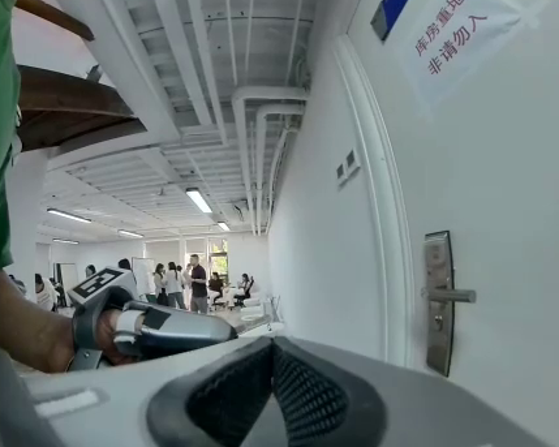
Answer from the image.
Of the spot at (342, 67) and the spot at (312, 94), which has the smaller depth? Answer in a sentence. Between the spot at (342, 67) and the spot at (312, 94), the one more in the foreground is the spot at (342, 67).
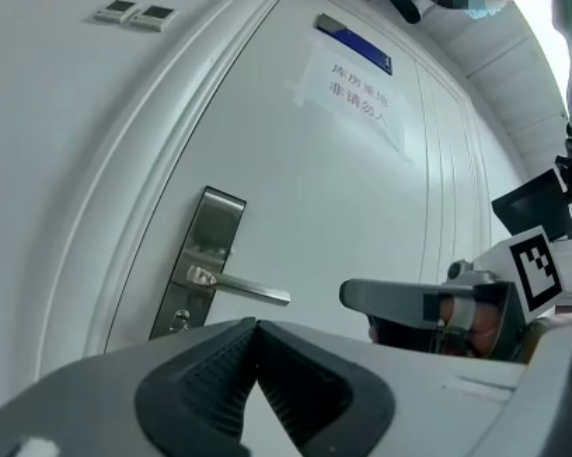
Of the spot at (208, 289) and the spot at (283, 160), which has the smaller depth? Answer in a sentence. Between the spot at (208, 289) and the spot at (283, 160), the one more in the foreground is the spot at (208, 289).
